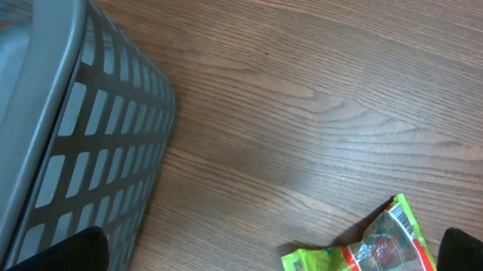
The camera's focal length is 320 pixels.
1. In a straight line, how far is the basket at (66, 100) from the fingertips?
Around 8.6 centimeters.
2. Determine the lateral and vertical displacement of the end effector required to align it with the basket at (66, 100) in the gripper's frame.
Left 7.1 centimeters, up 3.4 centimeters.
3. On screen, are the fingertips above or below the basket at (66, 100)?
Below.
